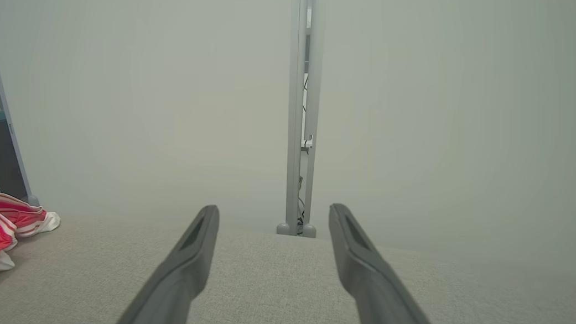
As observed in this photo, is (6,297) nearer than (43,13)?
Yes

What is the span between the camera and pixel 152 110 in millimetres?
778

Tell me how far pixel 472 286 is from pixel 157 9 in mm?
876

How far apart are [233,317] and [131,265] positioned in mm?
178

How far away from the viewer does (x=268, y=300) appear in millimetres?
299

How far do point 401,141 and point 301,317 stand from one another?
531mm

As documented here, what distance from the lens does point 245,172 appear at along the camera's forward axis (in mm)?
775

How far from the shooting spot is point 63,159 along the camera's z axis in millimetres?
875

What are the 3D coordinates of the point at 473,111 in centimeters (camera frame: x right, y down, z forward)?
(41.3, -11.1, 64.3)

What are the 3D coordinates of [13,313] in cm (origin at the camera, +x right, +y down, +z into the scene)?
(-29.9, 16.3, 25.3)

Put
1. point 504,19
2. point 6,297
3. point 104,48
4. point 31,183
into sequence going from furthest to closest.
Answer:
point 31,183
point 104,48
point 504,19
point 6,297

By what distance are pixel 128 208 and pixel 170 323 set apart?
38.12 inches

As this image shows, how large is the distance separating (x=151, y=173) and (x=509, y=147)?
3.103ft

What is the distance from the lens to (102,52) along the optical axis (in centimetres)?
76.3

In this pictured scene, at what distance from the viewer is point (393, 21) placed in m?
0.637

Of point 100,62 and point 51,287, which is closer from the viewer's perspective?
point 51,287

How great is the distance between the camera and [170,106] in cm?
76.7

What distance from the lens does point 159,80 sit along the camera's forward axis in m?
0.755

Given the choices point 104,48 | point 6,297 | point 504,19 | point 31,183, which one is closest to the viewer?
point 6,297

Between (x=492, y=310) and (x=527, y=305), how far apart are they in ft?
0.178

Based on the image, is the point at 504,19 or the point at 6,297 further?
the point at 504,19

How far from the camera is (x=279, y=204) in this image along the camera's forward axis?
2.565 feet

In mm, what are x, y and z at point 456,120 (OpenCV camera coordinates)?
(380, -93, 654)
